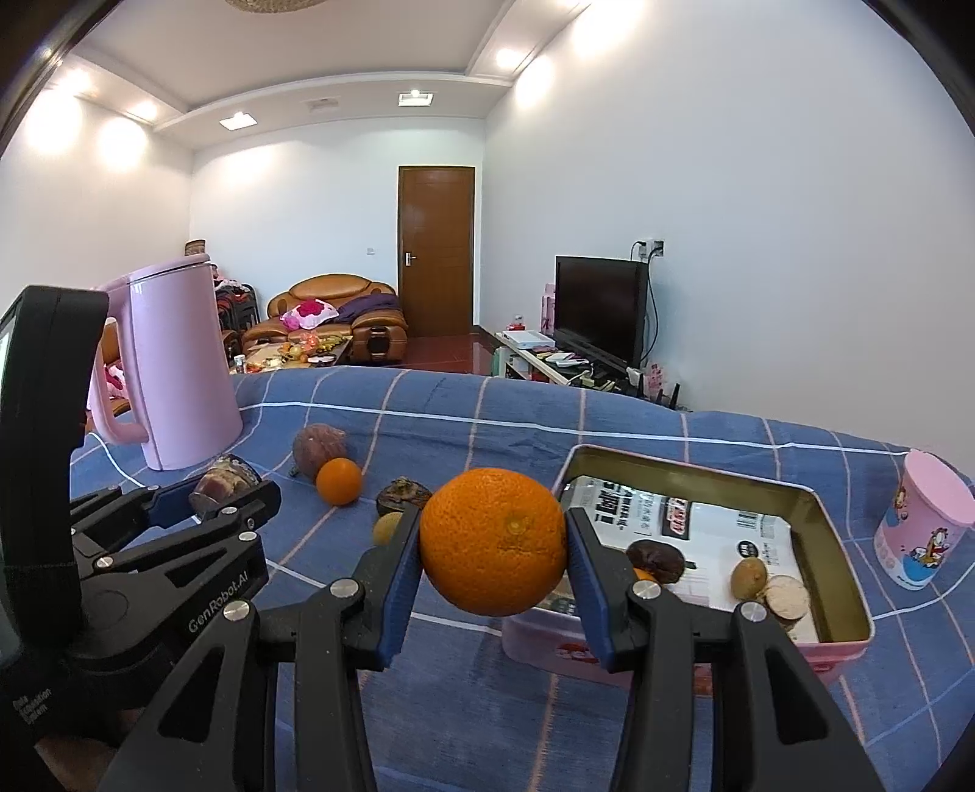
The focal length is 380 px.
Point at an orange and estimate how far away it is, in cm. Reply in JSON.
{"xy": [492, 529], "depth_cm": 9.7}
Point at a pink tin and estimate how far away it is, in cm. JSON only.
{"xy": [546, 639], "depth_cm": 14.2}
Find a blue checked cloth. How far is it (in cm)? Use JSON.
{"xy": [458, 716], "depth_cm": 13.0}
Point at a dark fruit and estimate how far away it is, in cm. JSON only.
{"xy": [662, 559], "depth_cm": 18.3}
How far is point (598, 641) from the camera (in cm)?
6.8
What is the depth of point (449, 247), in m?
4.068
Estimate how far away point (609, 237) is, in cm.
174.5
